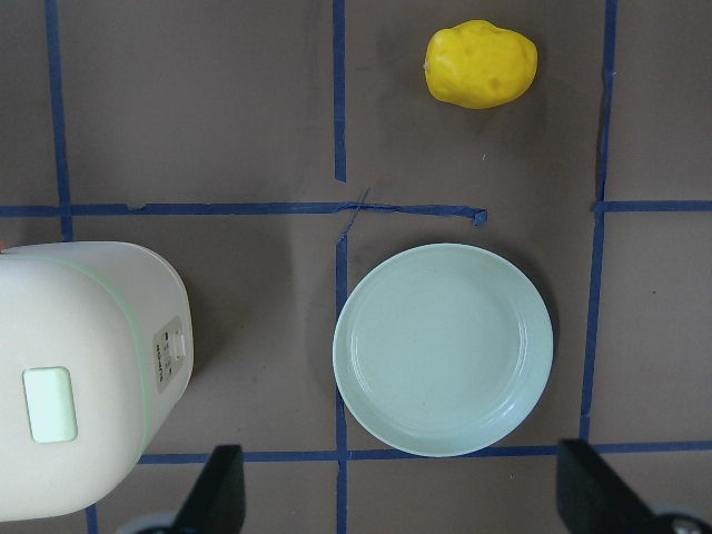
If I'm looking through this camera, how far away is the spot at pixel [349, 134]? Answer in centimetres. Depth: 45.5 cm.
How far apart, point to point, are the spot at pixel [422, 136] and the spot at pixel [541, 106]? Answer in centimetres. 10.9 cm
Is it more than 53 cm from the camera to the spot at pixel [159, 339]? No
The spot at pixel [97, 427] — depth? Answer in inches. Estimated at 11.8 in.
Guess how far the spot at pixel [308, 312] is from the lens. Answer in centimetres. It's about 47.8 cm away.
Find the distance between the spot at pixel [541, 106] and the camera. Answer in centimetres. It's about 45.7 cm away.
